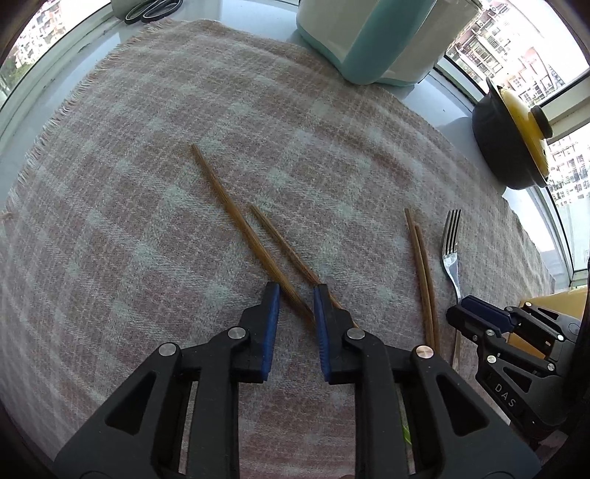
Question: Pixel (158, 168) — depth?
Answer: Roughly 12.2 centimeters.

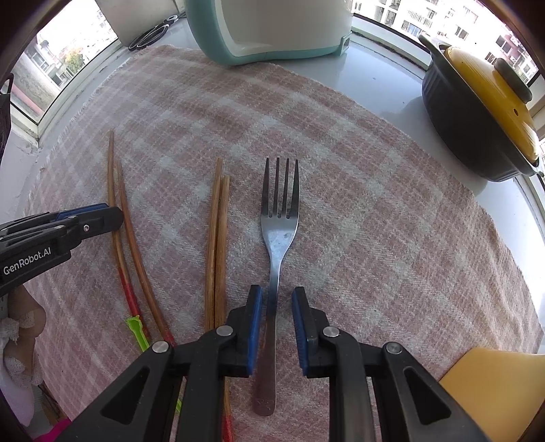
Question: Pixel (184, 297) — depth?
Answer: Roughly 13.0 centimeters.

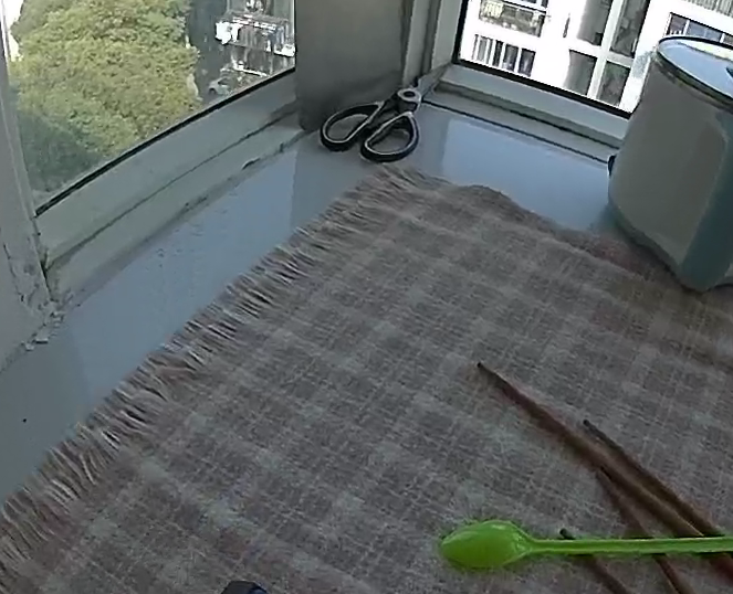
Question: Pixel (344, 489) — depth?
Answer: Roughly 33.1 centimeters.

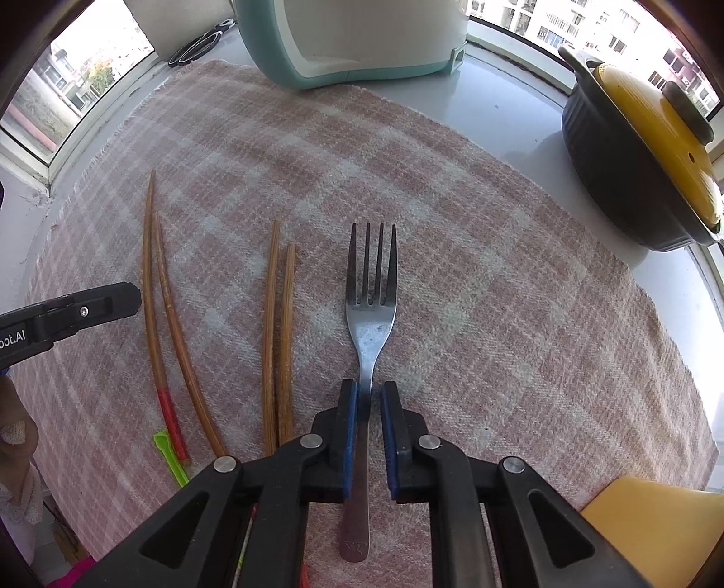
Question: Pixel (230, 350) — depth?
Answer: Roughly 13.4 centimeters.

